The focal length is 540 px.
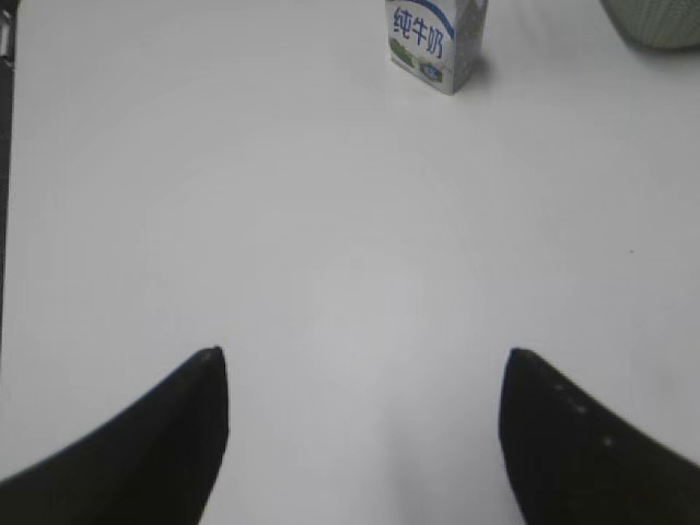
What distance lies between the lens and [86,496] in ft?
0.22

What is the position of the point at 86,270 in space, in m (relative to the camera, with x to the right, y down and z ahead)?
(-0.237, 0.023, 0.489)

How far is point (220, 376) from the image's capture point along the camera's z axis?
0.11 m

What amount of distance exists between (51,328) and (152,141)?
0.20 meters

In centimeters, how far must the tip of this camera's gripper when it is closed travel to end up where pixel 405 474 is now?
28.8

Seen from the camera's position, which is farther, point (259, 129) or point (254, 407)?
point (259, 129)

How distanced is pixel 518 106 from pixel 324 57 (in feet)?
0.65

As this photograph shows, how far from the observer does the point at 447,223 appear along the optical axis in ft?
1.48

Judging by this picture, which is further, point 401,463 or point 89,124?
point 89,124

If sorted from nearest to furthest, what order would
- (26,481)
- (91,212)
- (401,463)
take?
1. (26,481)
2. (401,463)
3. (91,212)

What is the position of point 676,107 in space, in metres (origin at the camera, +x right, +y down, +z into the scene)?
(0.278, -0.117, 0.463)

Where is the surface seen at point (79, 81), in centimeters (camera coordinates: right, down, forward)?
(-29.2, -17.6, 58.6)

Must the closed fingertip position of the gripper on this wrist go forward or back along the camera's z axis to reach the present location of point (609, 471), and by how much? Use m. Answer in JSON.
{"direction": "back", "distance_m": 0.046}

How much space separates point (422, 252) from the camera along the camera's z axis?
444mm

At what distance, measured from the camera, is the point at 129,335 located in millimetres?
456

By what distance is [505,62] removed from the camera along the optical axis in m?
0.51

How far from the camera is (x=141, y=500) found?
0.08m

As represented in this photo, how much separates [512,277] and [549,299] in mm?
31

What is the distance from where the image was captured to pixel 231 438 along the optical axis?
1.340 ft

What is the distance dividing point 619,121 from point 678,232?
0.362 feet

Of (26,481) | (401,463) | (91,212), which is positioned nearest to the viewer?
(26,481)

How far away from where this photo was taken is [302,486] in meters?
0.39

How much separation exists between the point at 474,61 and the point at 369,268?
0.22 meters

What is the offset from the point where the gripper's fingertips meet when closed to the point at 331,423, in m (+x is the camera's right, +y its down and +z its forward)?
(-0.016, 0.097, 0.280)

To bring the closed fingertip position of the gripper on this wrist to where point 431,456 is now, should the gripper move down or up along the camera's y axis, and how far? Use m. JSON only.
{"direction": "down", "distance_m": 0.113}

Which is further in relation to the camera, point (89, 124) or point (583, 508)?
point (89, 124)

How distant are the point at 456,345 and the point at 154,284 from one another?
10.32 inches
